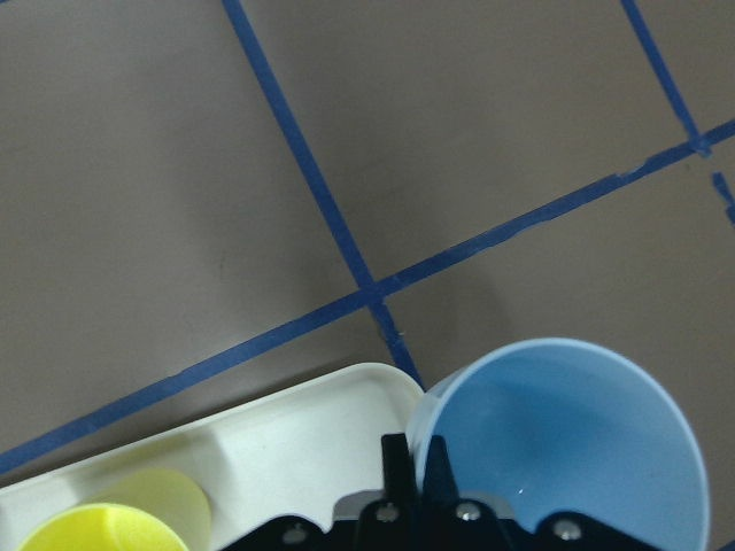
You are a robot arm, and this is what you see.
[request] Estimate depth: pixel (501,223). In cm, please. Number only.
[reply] 32.6
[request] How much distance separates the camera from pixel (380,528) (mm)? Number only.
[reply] 105
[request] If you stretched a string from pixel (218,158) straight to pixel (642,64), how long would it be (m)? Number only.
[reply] 0.270
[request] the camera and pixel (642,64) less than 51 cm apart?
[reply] Yes
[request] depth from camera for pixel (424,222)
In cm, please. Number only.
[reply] 32.0
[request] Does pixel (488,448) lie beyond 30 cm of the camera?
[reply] No
